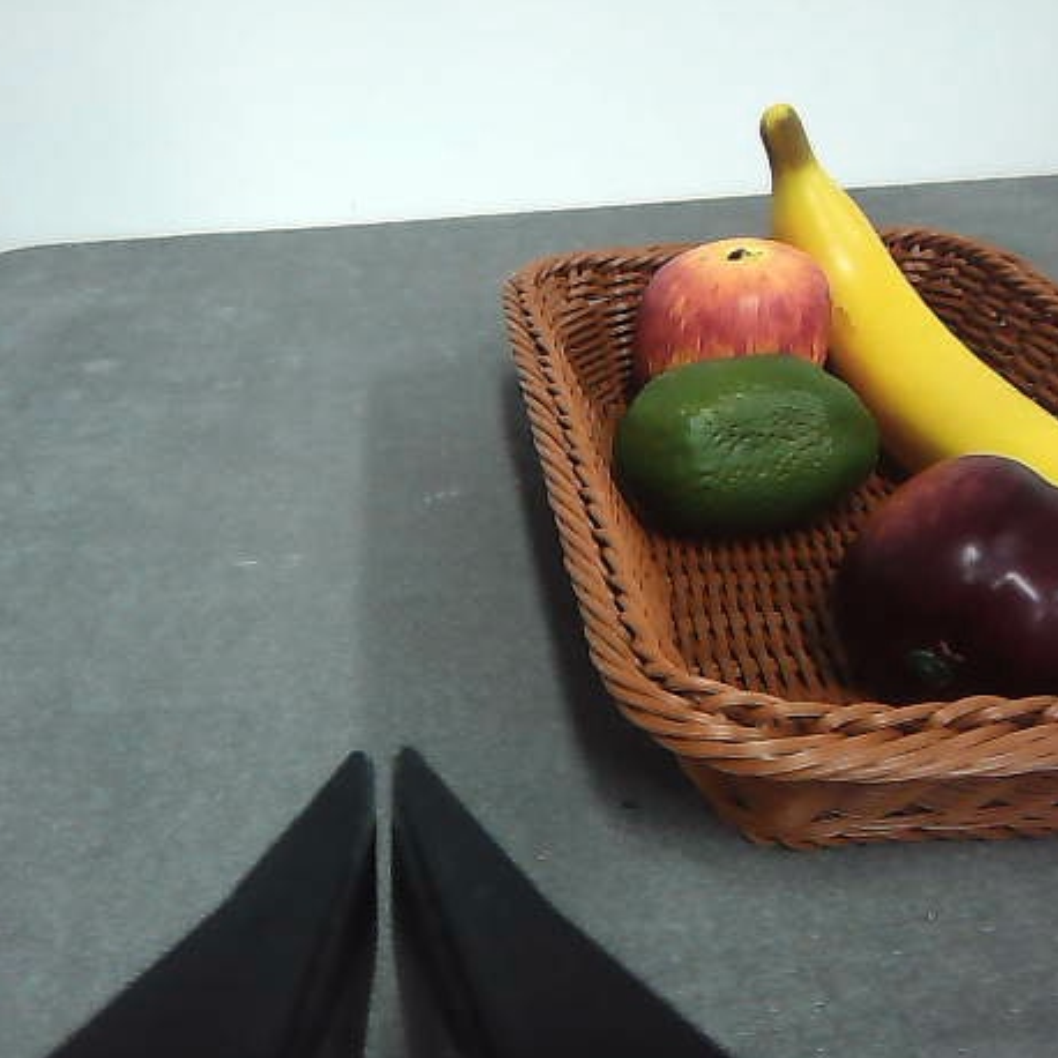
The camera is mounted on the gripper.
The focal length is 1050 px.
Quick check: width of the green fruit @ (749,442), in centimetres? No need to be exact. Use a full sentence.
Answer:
The green fruit @ (749,442) is approximately 6 cm in width.
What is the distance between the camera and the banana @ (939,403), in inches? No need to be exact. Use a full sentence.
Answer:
The banana @ (939,403) has a depth from the camera of 13 in.
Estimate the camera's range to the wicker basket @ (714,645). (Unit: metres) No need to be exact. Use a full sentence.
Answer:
The distance from the camera to the wicker basket @ (714,645) is 0.30 m.
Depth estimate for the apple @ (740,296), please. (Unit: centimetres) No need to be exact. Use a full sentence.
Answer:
The camera sees the apple @ (740,296) at a depth of 36 cm.
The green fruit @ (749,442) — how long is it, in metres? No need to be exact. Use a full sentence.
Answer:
The length of the green fruit @ (749,442) is about 0.08 m.
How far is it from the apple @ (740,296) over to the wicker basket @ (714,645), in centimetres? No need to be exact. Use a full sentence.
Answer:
Going straight from the apple @ (740,296) to the wicker basket @ (714,645) covers 13 cm.
